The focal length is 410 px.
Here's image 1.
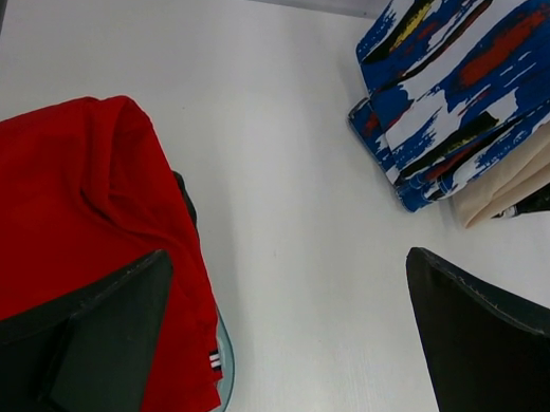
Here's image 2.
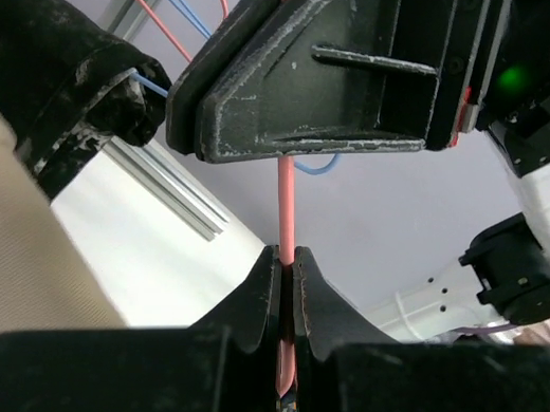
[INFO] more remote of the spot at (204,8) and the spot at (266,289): spot at (204,8)
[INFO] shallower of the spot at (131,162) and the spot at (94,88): spot at (94,88)
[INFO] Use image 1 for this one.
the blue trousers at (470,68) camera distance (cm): 42.5
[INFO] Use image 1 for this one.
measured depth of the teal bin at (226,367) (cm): 38.8
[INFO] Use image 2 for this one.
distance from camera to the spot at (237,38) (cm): 9.0
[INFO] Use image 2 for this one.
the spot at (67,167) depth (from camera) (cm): 36.2
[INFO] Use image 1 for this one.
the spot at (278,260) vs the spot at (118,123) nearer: spot at (118,123)
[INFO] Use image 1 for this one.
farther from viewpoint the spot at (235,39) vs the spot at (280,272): spot at (235,39)
